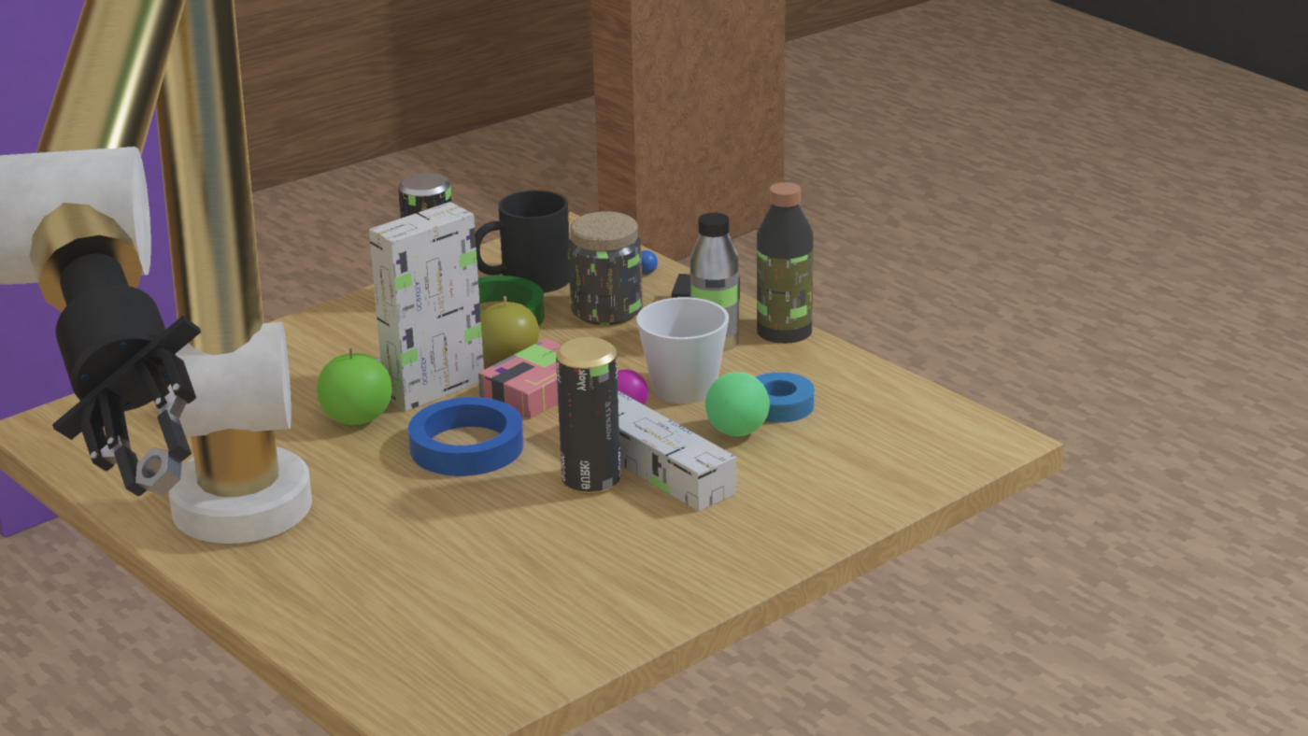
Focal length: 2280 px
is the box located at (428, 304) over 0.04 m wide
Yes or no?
yes
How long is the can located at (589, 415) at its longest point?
0.14 m
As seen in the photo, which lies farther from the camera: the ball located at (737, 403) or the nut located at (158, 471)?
the ball
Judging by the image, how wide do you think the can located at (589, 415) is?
0.05 m
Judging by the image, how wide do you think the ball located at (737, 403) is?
0.06 m
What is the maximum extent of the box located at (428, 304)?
0.18 m
